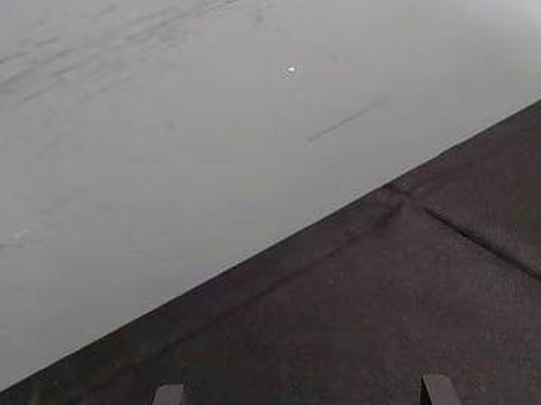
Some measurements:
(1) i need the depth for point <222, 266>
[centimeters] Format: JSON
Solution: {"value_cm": 68.6}
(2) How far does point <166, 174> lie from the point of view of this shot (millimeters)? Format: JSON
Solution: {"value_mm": 641}
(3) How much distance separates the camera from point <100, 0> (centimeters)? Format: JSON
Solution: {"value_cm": 57.4}
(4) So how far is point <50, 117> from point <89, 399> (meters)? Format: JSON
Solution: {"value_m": 0.276}
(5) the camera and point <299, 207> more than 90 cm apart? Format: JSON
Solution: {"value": false}
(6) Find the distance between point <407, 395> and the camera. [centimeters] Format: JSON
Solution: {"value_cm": 34.3}
